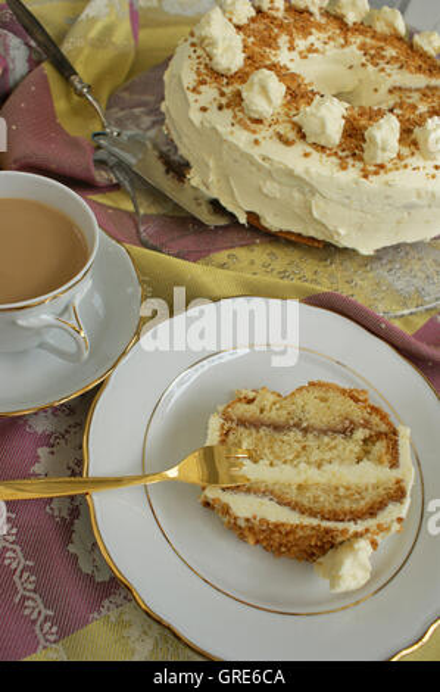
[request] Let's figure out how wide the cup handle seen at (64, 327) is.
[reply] 3.1 cm
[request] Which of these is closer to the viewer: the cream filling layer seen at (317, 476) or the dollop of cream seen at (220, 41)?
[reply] the cream filling layer
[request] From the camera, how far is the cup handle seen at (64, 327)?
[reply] 48.0 cm
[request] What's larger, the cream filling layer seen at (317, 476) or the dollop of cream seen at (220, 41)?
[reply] the cream filling layer
